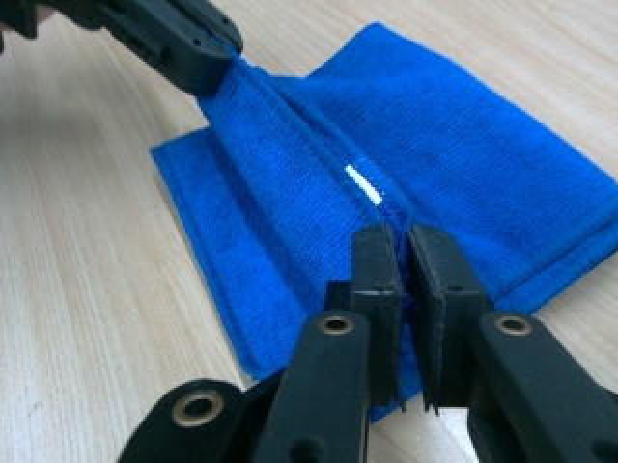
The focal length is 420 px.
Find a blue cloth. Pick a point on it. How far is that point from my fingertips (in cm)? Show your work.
Where the fingertips would meet: at (395, 255), depth ~ 11.2 cm
Blue cloth: at (379, 139), depth ~ 16.7 cm
Forward = object depth - fingertip depth = 16.7 - 11.2 = 5.5 cm
Right of the fingertips ~ -0.2 cm
Down from the fingertips ~ -4.3 cm
Straight-line distance = sqrt(forward**2 + right**2 + down**2) = sqrt(5.5**2 + (-0.2)**2 + (-4.3)**2) = 7.0 cm
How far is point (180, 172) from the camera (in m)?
0.180
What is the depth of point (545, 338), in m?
0.065
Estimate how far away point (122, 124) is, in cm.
22.7
